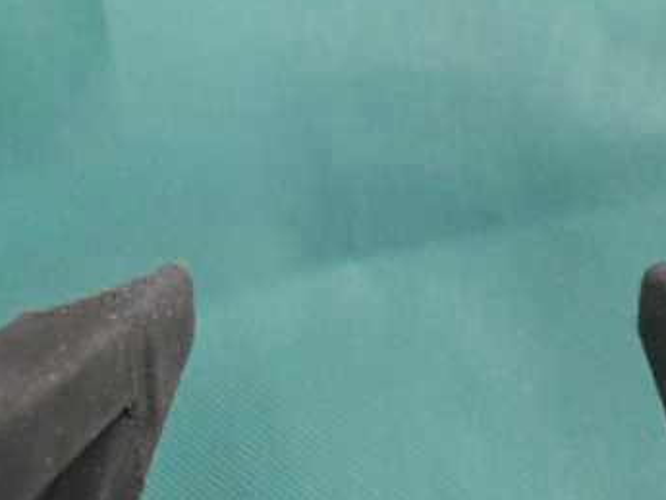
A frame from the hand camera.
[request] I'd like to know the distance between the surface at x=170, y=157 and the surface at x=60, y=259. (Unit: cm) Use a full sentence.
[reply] The actual distance between the surface at x=170, y=157 and the surface at x=60, y=259 is close to 3.4cm.
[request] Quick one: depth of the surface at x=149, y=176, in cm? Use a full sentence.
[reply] In camera coordinates, the surface at x=149, y=176 has a depth of 27.9cm.
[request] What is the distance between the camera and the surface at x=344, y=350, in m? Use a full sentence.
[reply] In camera coordinates, the surface at x=344, y=350 has a depth of 0.267m.
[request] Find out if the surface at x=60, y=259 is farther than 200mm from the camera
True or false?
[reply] true
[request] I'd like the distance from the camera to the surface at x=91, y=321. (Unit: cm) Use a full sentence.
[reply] The camera is separated from the surface at x=91, y=321 by 13.6cm.
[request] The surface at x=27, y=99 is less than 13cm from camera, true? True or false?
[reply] false
